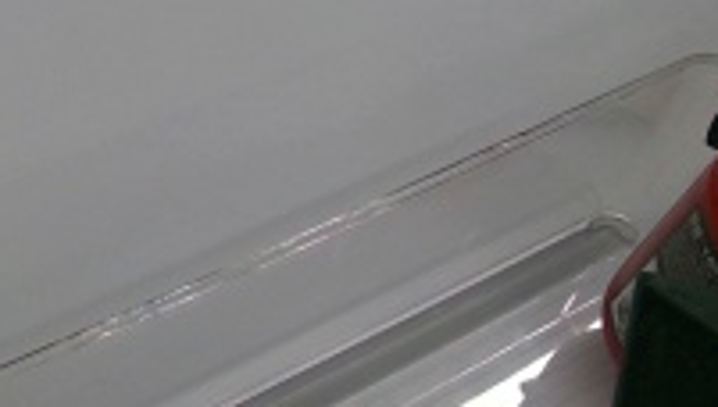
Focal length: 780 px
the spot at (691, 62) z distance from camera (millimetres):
376
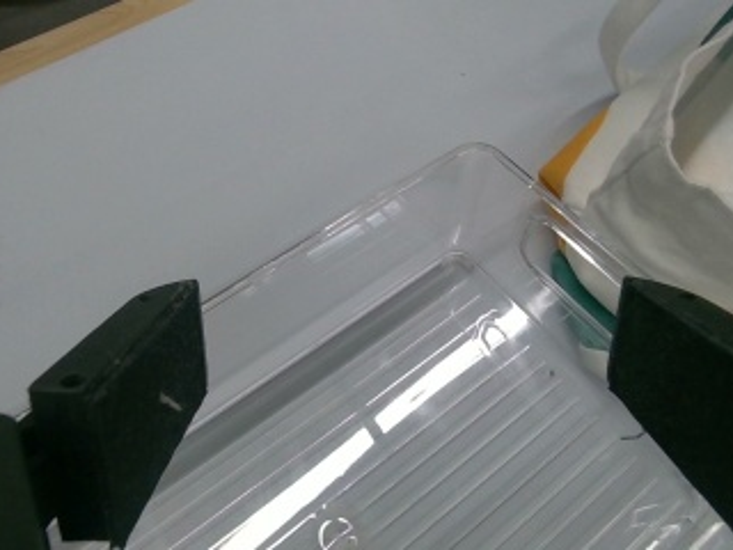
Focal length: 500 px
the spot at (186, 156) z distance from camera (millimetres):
302
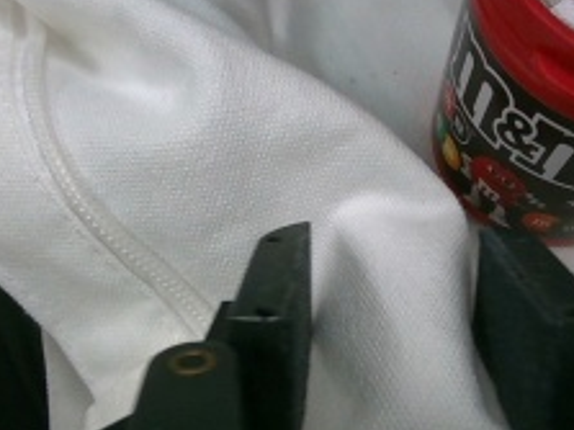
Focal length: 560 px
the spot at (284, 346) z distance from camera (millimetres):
74
